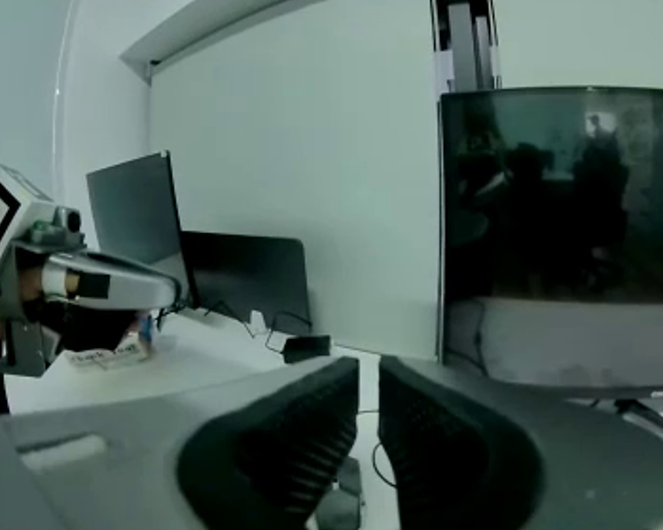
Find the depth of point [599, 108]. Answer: 17.2 cm
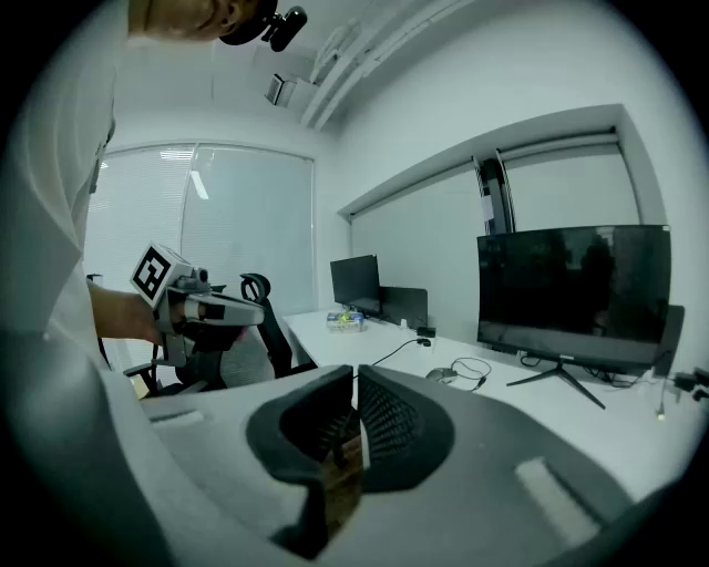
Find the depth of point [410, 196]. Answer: 112.0 cm
